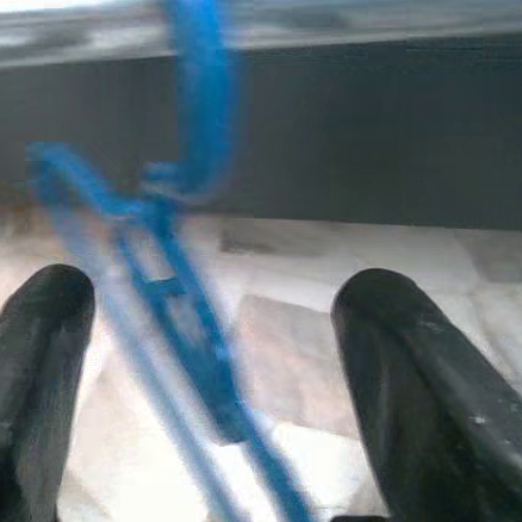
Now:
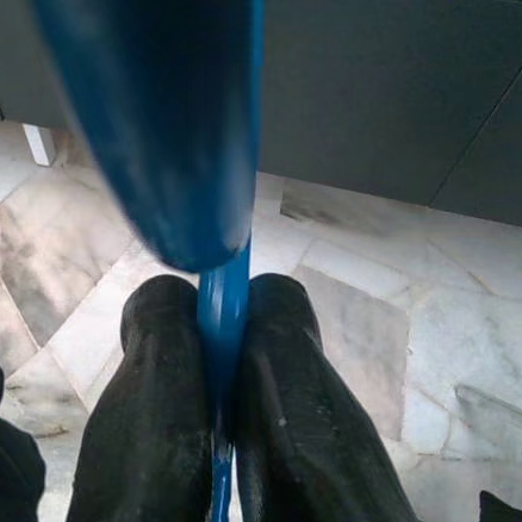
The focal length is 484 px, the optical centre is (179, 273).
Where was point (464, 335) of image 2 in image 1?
hidden
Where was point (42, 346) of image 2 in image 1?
hidden
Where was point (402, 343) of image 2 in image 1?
hidden
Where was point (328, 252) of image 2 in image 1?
[270, 278]
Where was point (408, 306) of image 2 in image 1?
hidden
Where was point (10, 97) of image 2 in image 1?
out of view
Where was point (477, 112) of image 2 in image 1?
[363, 135]
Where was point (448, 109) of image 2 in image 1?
[339, 135]
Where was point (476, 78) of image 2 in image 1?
[354, 107]
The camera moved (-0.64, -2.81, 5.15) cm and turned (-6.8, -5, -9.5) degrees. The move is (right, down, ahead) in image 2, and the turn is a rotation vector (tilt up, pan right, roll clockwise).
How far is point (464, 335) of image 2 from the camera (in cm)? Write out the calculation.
In image 1: hidden, so can't triangulate
Depth ~ 84.7 cm
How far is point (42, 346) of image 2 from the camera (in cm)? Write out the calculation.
In image 1: hidden, so can't triangulate
Depth ~ 85.8 cm
